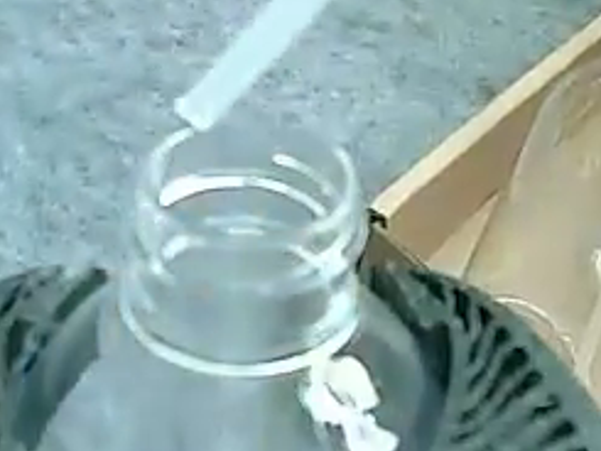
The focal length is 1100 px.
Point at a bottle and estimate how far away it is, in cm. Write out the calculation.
Position in the image: (222, 422)
Opposite edges: (15, 390), (430, 390)
Apparent size = 430 - 15 = 415 px
Actual size ~ 3.8 cm
Depth = focal length * actual size / apparent size = 1100 * 3.8 / 415 = 10.1 cm
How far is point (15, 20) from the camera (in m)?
0.333
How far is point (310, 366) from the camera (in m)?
0.103
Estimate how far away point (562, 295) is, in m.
0.285
